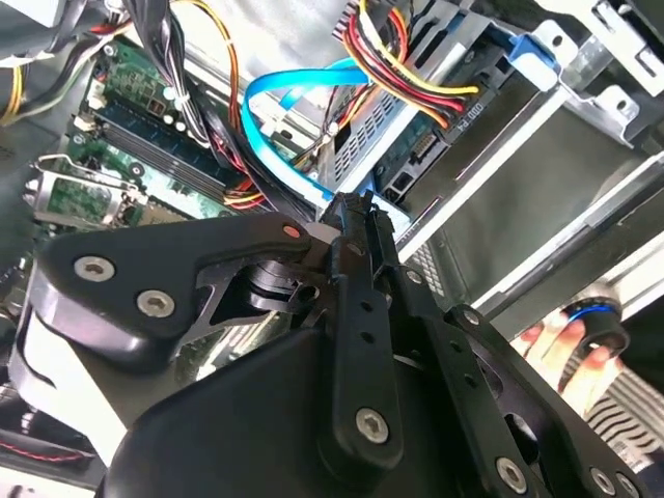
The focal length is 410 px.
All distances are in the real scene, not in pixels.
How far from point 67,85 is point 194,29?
0.308ft

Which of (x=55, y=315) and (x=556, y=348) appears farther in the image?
(x=556, y=348)

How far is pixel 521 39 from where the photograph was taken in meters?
0.135

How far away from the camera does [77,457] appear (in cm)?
28.2

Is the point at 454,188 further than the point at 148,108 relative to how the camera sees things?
No

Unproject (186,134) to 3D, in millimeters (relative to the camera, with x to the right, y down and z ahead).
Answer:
(-100, -79, 286)

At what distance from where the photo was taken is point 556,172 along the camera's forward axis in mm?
213

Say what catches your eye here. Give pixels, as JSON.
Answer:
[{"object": "thin flat light-blue cable", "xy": [251, 126]}]

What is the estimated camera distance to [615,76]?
0.467ft

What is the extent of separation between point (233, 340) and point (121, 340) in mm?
267

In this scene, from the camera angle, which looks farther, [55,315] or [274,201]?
[274,201]

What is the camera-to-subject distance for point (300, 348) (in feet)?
0.263

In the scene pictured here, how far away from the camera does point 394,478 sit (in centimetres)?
6.4

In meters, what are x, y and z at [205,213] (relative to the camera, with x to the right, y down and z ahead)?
(-0.101, -0.028, 0.336)

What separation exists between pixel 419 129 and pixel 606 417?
730 mm

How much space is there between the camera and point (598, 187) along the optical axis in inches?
7.27

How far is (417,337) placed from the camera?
3.87 inches

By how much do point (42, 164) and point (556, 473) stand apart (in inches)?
13.07
